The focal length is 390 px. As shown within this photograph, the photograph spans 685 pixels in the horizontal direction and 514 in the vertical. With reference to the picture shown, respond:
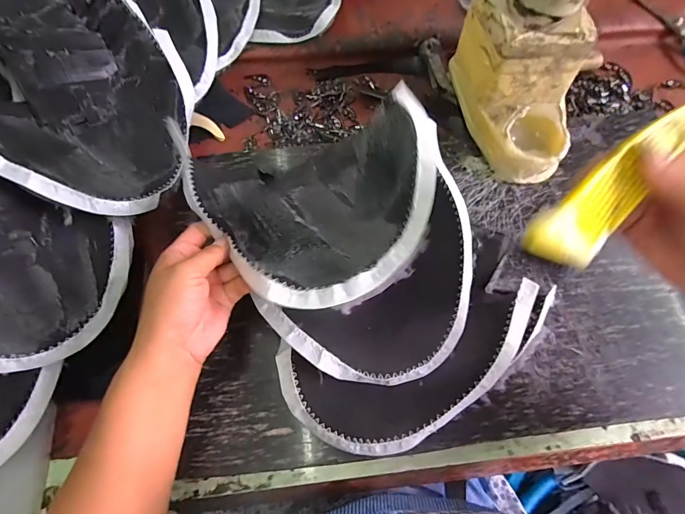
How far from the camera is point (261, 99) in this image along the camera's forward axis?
544 mm

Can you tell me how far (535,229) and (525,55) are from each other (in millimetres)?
274

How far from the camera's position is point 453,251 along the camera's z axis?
37.2cm

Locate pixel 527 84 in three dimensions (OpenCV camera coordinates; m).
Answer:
(0.208, -0.193, 0.435)

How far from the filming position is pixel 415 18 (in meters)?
0.57

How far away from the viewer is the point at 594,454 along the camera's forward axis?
379mm

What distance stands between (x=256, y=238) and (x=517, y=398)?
288 millimetres

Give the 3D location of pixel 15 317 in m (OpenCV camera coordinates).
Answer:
(-0.288, 0.054, 0.343)

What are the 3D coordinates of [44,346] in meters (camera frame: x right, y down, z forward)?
(-0.265, 0.080, 0.345)

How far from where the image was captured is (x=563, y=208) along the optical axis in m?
0.22

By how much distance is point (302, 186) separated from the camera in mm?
348

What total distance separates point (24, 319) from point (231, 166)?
260 mm

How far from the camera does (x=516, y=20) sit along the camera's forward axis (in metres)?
0.40

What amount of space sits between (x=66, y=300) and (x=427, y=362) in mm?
339

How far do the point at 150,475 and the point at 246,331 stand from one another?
0.15 meters

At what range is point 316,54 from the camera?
21.79 inches

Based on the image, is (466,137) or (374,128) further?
(466,137)

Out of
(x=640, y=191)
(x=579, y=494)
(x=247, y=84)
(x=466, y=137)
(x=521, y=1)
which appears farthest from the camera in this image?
(x=579, y=494)

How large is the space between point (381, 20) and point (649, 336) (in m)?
0.53

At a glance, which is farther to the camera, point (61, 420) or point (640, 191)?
point (61, 420)

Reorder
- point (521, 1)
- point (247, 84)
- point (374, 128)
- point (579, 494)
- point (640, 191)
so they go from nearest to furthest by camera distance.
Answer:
point (640, 191) → point (374, 128) → point (521, 1) → point (247, 84) → point (579, 494)

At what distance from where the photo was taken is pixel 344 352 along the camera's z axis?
33.7 centimetres

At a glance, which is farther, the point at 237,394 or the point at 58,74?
the point at 58,74
